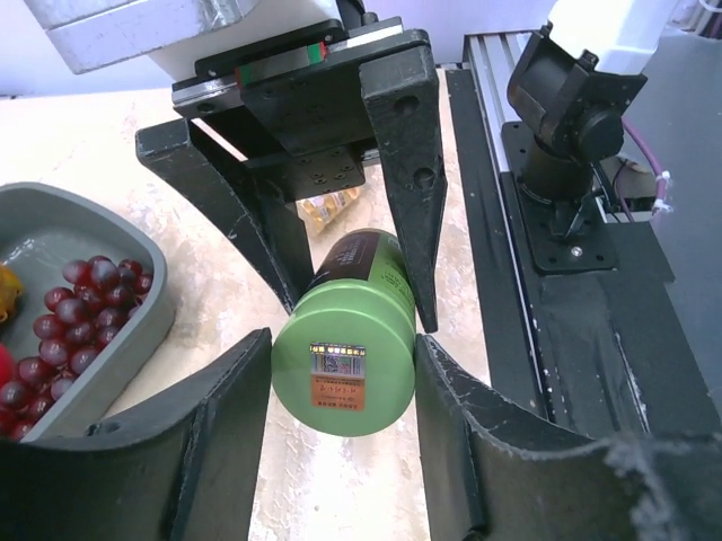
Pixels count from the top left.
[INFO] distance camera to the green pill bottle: 14 centimeters
